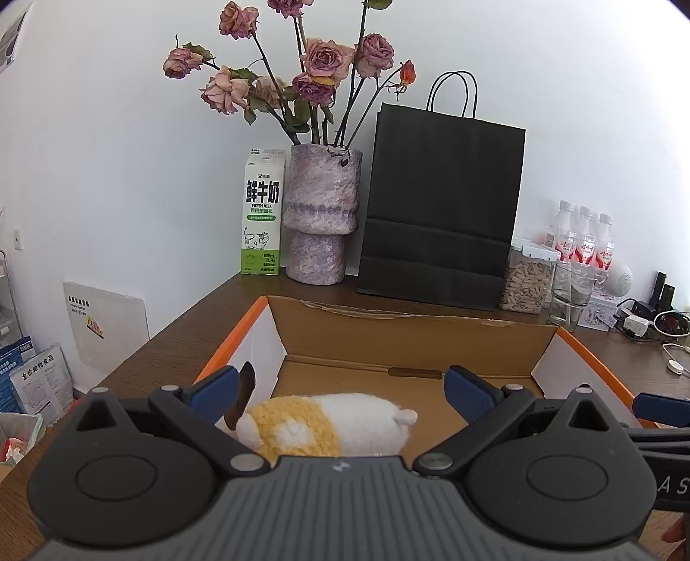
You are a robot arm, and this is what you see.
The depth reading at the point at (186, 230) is 0.705m.
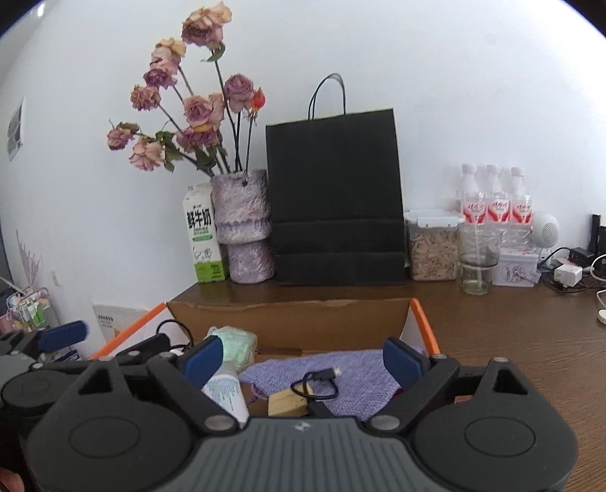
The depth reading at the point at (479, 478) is 0.033m.
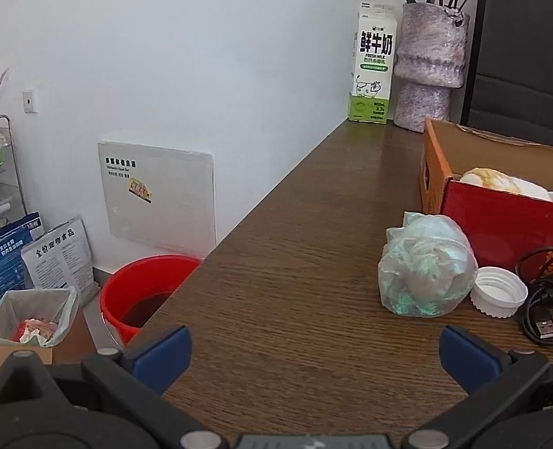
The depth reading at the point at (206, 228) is 1.122m.
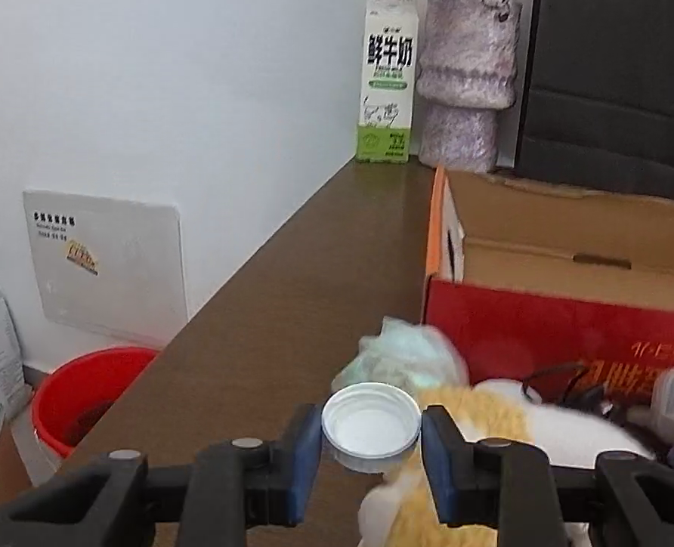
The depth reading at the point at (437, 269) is 0.305m.
